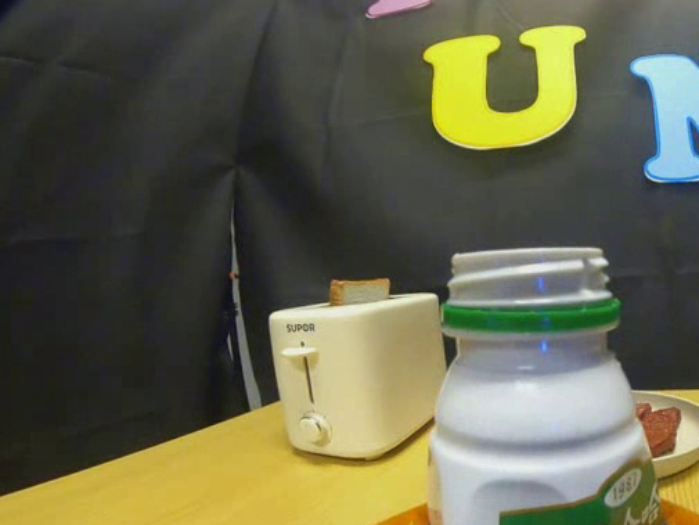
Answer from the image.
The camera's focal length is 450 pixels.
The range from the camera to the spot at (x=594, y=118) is 68.0 cm.
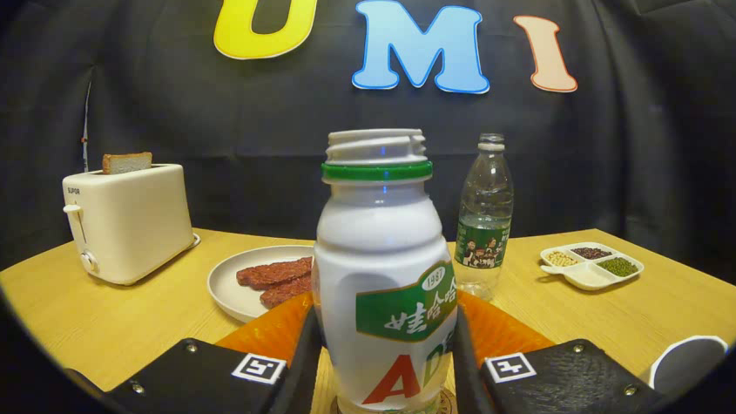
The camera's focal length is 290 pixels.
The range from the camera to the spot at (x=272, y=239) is 53.0 cm.
